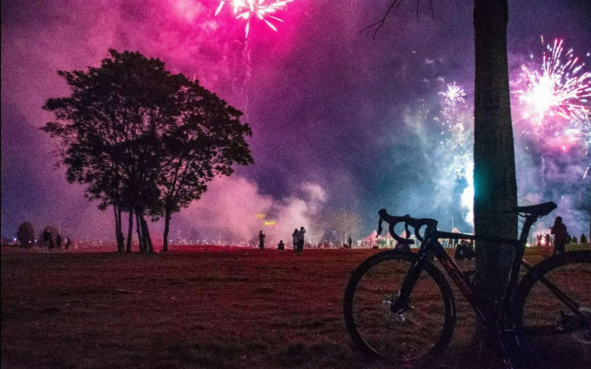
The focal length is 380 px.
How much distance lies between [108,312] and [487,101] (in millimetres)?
5229

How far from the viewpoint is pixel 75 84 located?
2270 cm

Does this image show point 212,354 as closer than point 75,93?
Yes

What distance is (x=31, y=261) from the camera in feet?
9.30

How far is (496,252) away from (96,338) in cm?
401

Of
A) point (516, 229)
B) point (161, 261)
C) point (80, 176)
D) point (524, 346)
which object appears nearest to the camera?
point (524, 346)

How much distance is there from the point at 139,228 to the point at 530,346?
32.2m

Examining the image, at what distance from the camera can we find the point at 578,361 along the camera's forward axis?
3.43 metres

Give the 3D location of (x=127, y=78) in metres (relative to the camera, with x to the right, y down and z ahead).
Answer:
(-10.90, -6.90, 24.98)

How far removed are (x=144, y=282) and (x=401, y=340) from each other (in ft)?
21.0

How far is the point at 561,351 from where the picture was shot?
347 centimetres

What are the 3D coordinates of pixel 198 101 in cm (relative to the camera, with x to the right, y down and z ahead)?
(-746, -634, 2955)

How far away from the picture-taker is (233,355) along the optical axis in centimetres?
337

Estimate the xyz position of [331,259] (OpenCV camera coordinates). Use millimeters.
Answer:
(1889, 3906, 20156)

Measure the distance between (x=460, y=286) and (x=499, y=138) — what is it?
1.67m

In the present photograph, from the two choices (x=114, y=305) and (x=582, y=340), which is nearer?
(x=582, y=340)

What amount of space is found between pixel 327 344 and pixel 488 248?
1.90 m

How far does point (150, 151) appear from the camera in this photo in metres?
26.8

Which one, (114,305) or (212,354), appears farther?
(114,305)

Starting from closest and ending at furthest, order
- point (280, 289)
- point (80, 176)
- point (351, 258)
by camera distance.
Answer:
point (280, 289), point (351, 258), point (80, 176)

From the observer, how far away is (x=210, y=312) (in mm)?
5215

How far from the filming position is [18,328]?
2.22 meters

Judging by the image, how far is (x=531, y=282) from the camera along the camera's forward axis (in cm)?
333
